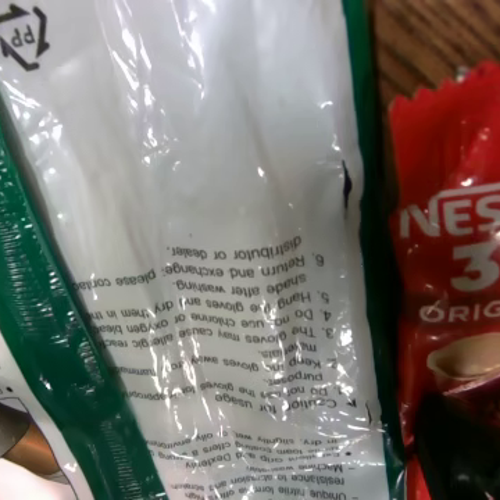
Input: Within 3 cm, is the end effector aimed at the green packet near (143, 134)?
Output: nope
